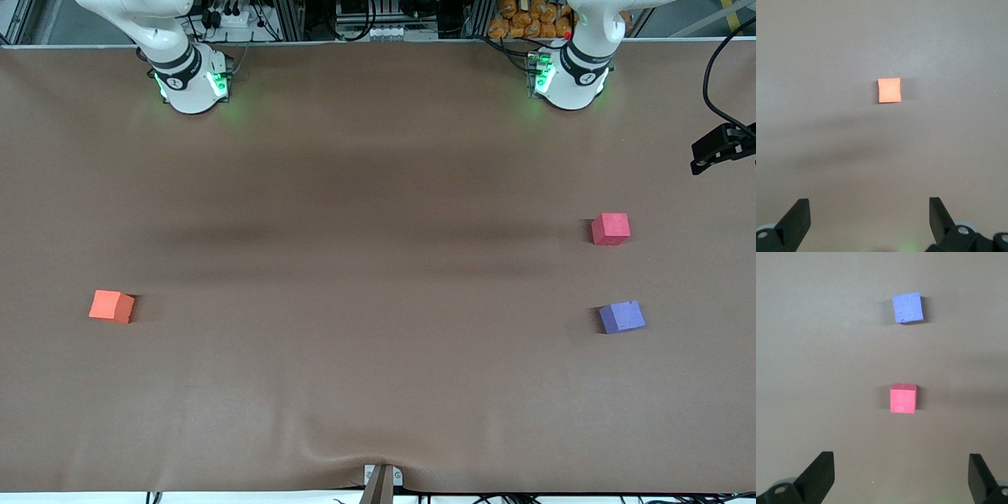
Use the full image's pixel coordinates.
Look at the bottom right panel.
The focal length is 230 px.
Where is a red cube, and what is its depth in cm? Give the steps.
Pixel: (902, 398)
Opposite edges: (890, 398), (916, 398)
Size in pixels = 916 - 890 = 26 px
True size ≈ 6.3 cm
Distance from the camera = focal length * true size / size in pixels = 230 * 6.3 / 26 = 55.7 cm
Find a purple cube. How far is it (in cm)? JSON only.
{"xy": [907, 308], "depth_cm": 51.1}
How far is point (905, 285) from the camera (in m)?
0.556
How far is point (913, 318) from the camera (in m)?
0.515
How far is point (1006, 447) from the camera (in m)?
0.633
